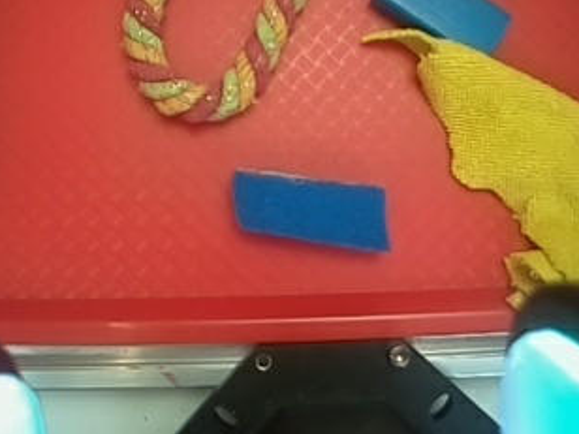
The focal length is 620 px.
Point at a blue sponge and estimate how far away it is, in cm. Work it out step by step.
Pixel: (333, 213)
Opposite edges: (234, 200), (383, 220)
Size in the image = √((383 − 234)² + (220 − 200)²) = 150 px
Real size ≈ 6.6 cm
Depth = focal length × real size ÷ size in the image = 620 × 6.6 ÷ 150 = 27.3 cm
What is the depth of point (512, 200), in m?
0.289
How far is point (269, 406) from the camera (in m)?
0.264
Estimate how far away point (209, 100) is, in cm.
28.5
